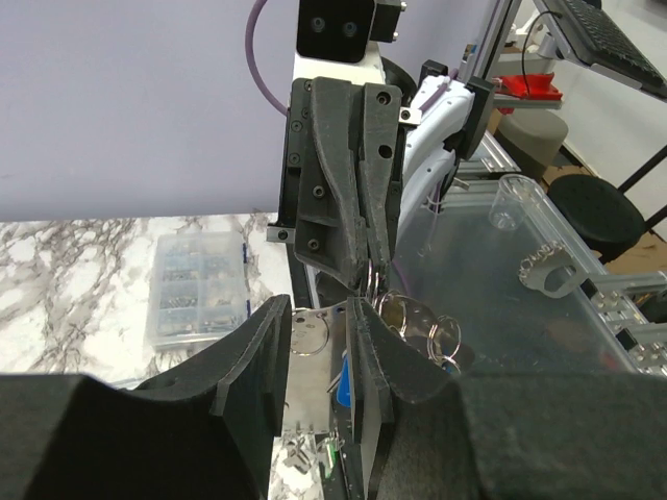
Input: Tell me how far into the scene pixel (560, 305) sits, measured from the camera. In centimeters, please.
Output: 73.4
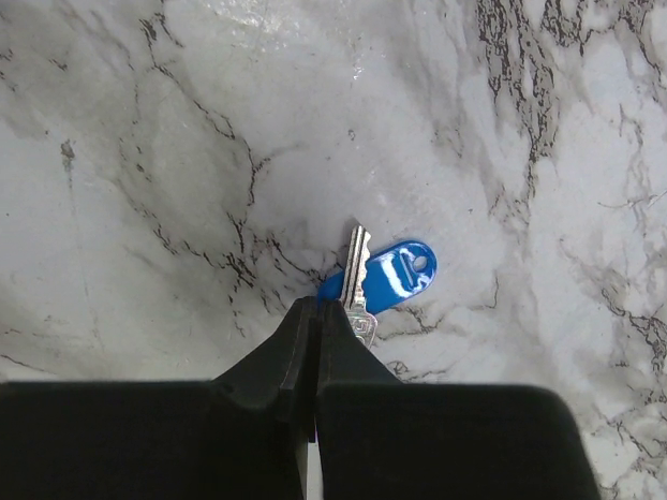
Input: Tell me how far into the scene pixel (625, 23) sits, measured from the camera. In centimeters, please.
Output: 13.9
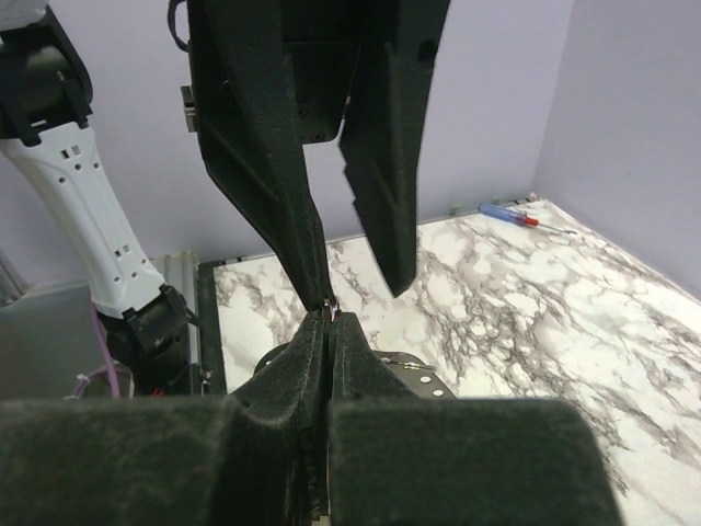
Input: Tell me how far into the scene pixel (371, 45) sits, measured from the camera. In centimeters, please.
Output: 14.1
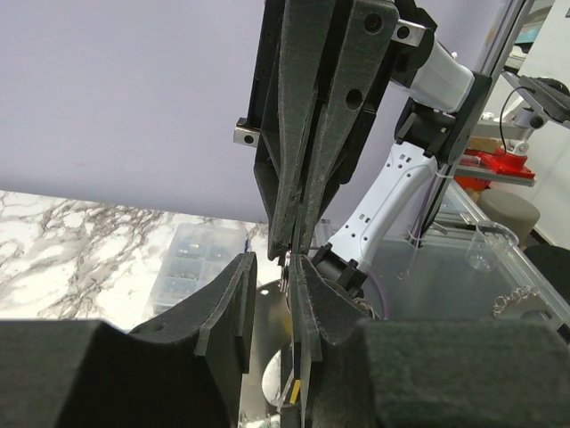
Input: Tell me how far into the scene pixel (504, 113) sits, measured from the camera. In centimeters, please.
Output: 78.1
